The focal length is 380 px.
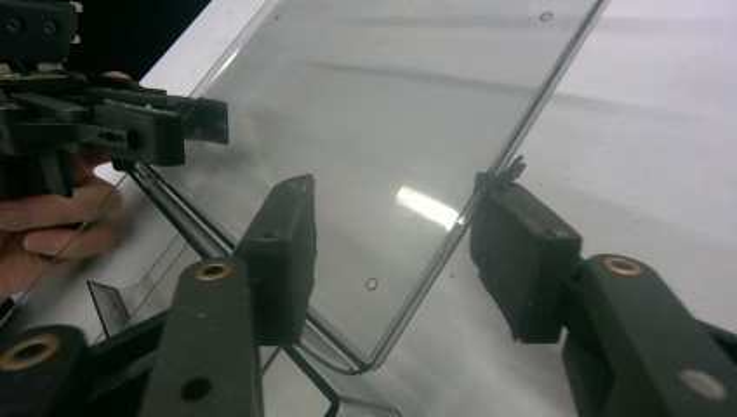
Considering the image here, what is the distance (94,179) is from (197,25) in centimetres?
27.1

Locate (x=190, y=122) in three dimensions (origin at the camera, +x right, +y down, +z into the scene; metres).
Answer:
(-0.097, -0.047, 0.207)

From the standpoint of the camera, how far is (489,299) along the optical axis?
115 mm

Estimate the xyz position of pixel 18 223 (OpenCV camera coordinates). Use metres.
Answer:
(-0.193, 0.008, 0.207)

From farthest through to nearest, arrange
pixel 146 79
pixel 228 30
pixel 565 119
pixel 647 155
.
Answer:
pixel 146 79, pixel 228 30, pixel 565 119, pixel 647 155

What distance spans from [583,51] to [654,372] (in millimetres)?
136

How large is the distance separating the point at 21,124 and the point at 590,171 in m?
0.228

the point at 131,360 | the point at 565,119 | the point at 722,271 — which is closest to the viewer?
the point at 131,360

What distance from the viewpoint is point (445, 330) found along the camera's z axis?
0.383 feet

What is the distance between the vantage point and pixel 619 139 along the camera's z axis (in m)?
0.121

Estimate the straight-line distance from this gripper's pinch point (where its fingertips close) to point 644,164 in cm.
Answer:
7.7

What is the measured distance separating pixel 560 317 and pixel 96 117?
19.9cm

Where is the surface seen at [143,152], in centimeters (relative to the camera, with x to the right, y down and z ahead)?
(-10.1, -2.5, 16.8)

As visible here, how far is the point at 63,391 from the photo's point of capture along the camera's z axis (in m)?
0.049

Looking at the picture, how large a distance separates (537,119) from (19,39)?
25.1cm

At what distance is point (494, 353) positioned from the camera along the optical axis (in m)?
0.107

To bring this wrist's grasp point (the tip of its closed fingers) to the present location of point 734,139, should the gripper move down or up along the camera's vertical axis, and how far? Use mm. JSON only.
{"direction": "up", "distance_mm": 26}

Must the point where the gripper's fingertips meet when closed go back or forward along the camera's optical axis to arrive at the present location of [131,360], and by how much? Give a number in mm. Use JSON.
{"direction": "back", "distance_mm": 48}

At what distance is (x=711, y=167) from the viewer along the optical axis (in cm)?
10.4

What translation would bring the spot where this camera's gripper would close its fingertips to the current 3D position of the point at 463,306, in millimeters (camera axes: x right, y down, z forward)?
(21, 24, 6)

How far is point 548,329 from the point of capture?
7.3 cm

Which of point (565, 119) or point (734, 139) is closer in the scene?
point (734, 139)

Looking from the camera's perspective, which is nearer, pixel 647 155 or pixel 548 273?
pixel 548 273

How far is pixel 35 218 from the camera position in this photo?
20.9 cm

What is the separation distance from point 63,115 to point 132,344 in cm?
15.6

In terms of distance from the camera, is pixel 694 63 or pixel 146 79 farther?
pixel 146 79

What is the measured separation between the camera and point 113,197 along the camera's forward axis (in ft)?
0.792
